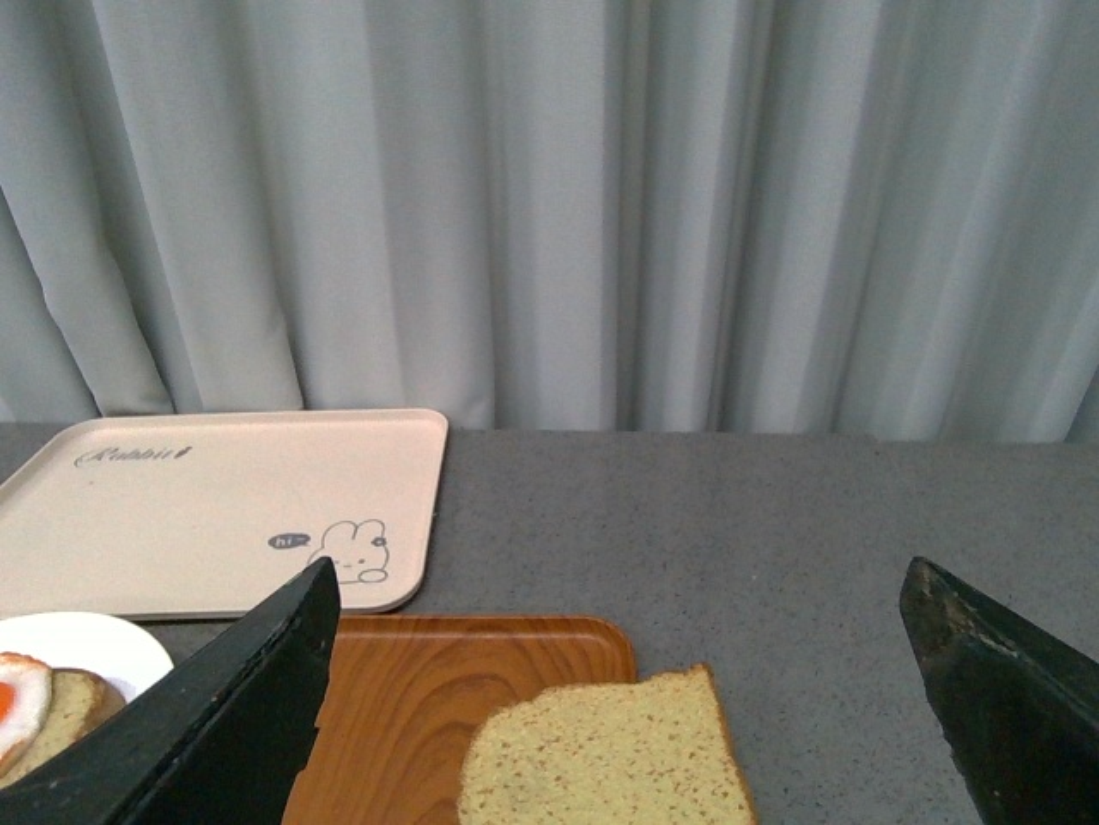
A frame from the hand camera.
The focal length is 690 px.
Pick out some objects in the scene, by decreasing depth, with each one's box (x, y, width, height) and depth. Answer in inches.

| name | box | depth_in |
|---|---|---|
| gray curtain | [0, 0, 1099, 442] | 24.1 |
| pink cutting board | [0, 409, 448, 210] | 22.5 |
| white plate | [0, 612, 173, 91] | 16.4 |
| brown wooden tray | [283, 615, 354, 210] | 16.3 |
| bread slice | [0, 669, 125, 118] | 14.3 |
| bread slice | [458, 665, 299, 160] | 13.8 |

